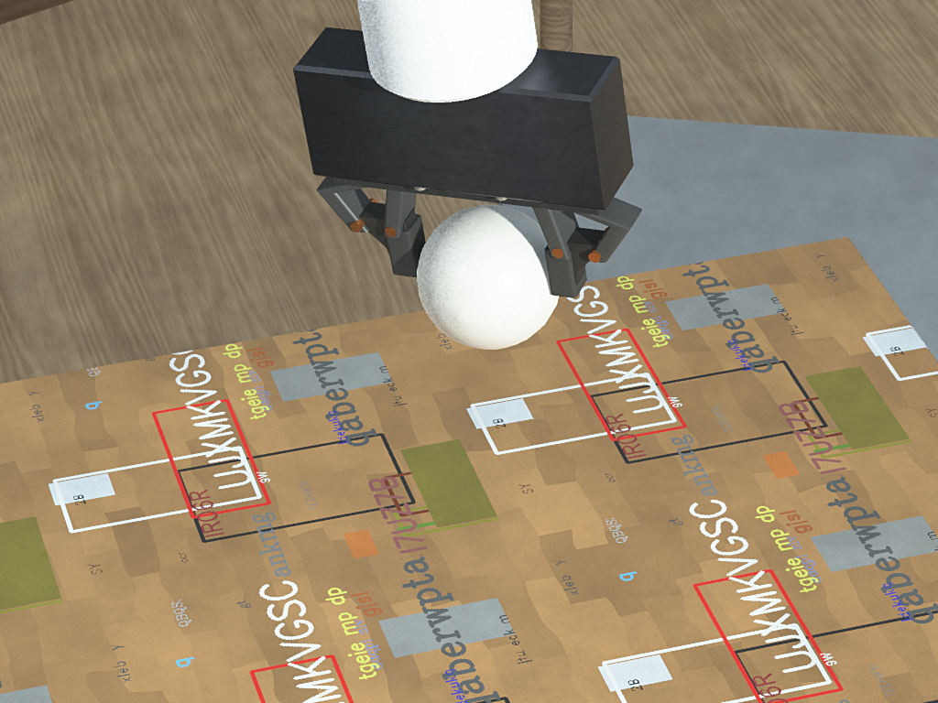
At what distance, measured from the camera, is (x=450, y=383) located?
1.880m

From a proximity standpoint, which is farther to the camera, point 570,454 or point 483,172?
point 570,454

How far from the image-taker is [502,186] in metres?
1.318

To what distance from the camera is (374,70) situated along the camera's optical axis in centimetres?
129.8

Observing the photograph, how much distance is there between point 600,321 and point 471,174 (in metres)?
0.612

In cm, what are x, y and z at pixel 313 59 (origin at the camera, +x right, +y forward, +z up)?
(-5.9, 132.6, 11.1)

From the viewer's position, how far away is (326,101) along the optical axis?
1327 mm

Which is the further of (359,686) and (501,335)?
(359,686)

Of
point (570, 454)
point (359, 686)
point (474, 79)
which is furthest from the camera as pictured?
point (570, 454)

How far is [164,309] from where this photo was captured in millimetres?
3647

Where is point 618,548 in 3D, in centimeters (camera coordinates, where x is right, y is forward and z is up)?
(7.5, 175.8, -9.9)

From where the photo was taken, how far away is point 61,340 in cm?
360.2

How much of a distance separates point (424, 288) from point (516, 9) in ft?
0.435

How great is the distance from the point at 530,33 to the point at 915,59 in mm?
2817

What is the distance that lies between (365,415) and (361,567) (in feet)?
0.430

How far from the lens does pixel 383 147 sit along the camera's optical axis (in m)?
1.330

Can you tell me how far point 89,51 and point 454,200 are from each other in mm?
548

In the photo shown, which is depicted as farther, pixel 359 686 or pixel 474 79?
pixel 359 686

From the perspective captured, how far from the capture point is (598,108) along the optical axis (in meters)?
1.285

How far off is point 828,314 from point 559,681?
13.75 inches

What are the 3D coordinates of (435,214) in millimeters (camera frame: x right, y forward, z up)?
(-36, 3794, 148)

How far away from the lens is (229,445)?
183.6 cm

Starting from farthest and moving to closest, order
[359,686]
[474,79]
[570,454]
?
[570,454], [359,686], [474,79]
